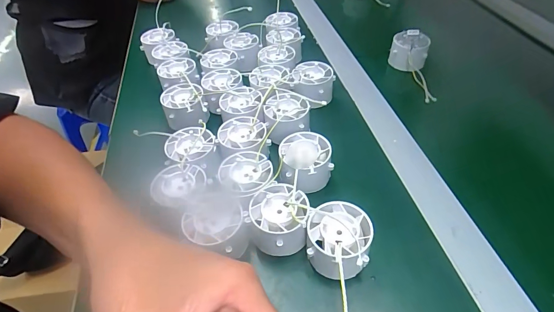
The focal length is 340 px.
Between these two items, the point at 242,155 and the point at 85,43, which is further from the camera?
the point at 85,43

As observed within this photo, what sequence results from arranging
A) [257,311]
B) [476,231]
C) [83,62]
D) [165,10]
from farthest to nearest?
1. [83,62]
2. [165,10]
3. [476,231]
4. [257,311]

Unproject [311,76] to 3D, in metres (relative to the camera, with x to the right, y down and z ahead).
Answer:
(0.041, -0.095, 0.406)

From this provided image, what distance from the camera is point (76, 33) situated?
28.90 inches

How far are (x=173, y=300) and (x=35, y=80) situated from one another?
88.6cm

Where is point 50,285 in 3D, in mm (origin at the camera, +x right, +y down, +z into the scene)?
(-436, 249, 651)

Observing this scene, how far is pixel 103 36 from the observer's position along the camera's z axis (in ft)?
2.45

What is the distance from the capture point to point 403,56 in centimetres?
46.4

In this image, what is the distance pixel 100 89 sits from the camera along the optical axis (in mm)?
820

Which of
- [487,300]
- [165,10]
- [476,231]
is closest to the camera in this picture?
[487,300]

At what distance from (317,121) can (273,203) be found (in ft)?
0.53

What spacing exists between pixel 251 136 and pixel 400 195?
0.19 meters

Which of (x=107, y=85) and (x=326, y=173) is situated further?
(x=107, y=85)

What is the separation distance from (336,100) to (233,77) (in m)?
0.13

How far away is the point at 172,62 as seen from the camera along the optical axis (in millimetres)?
442

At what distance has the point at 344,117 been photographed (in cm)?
40.8

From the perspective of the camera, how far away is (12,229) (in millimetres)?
704

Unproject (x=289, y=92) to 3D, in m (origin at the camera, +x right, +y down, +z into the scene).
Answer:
(0.014, -0.070, 0.376)

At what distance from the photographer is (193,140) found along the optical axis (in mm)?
339

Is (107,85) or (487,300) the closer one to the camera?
(487,300)

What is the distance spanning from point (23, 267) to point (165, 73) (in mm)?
527

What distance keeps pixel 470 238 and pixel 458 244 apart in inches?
0.57

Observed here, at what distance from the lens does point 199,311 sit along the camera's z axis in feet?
0.54
